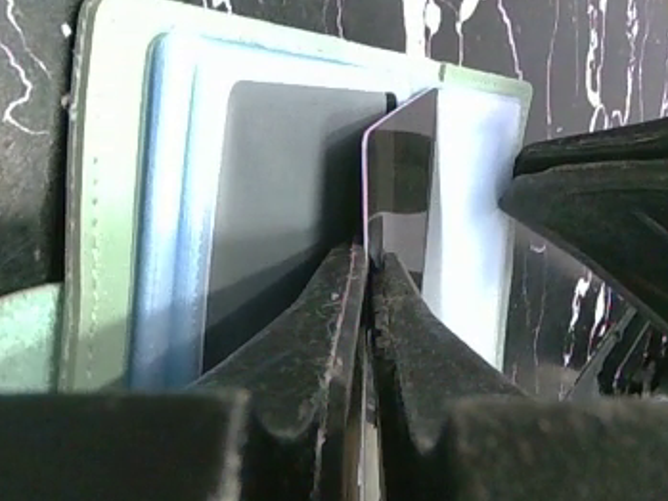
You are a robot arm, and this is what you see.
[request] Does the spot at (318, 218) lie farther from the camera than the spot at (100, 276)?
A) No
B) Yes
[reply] B
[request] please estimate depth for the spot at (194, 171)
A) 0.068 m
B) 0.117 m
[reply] B
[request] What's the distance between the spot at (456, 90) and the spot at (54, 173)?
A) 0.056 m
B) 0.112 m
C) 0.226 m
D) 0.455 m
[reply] B
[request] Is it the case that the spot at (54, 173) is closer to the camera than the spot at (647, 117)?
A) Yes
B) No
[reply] A
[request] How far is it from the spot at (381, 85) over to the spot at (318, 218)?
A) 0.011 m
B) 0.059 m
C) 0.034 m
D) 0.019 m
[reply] C
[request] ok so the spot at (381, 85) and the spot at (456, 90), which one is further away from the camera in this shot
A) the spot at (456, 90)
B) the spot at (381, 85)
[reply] A
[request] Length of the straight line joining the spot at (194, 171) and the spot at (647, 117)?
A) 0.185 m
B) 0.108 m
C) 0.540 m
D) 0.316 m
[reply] D
